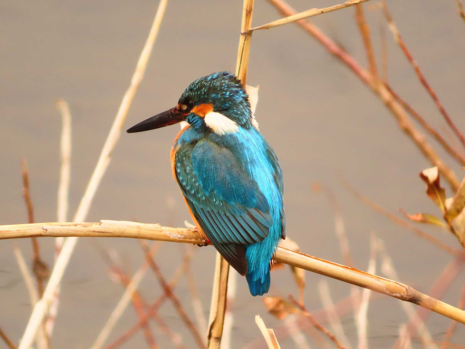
What does the bird perched on reed measure across? Roughly is fine. Reply in plain English.
Answer:
5 centimeters wide.
What's the range from the camera to the bird perched on reed? Roughly is fine. Reply in plain English.
Answer:
It's about 37 centimeters away.
